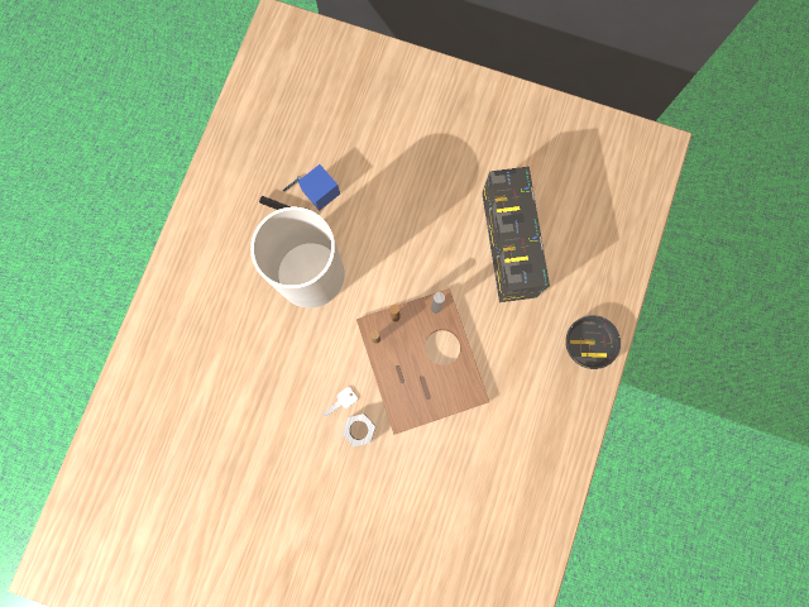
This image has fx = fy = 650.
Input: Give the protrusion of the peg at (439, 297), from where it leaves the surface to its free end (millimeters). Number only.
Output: 68
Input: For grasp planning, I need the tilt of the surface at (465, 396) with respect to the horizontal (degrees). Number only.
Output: 0
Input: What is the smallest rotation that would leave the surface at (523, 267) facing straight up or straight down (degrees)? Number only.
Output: 0
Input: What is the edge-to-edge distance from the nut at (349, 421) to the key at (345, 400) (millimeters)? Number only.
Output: 11
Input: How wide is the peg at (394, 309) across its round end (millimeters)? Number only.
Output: 10
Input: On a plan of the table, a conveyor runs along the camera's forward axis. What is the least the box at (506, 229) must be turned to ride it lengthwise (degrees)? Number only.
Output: 8
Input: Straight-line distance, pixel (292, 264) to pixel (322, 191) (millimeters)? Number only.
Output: 92
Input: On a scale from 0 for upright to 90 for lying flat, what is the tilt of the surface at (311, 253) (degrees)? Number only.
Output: 90
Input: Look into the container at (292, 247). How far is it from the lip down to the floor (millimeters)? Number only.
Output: 120
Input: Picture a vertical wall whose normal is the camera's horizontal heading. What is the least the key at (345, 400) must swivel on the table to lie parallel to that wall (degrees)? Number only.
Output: 36
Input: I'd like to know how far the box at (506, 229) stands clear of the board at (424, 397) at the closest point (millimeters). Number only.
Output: 50
